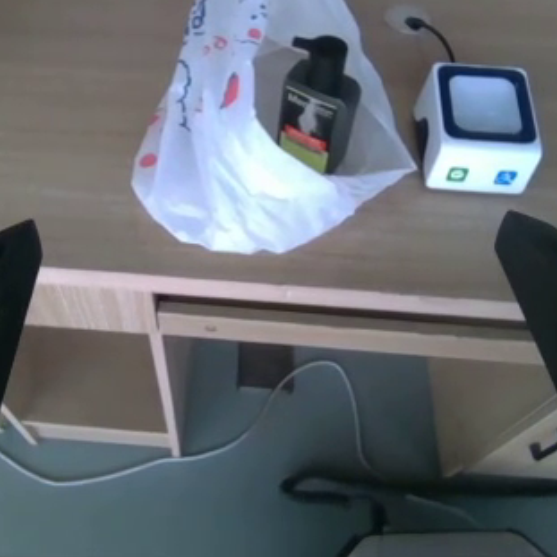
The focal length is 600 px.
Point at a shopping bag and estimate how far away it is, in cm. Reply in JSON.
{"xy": [230, 144], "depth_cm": 45.1}
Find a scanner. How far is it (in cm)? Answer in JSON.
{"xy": [480, 126], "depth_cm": 54.6}
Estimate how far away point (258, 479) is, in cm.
110.5
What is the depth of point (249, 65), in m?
0.445
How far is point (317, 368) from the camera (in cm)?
123.6
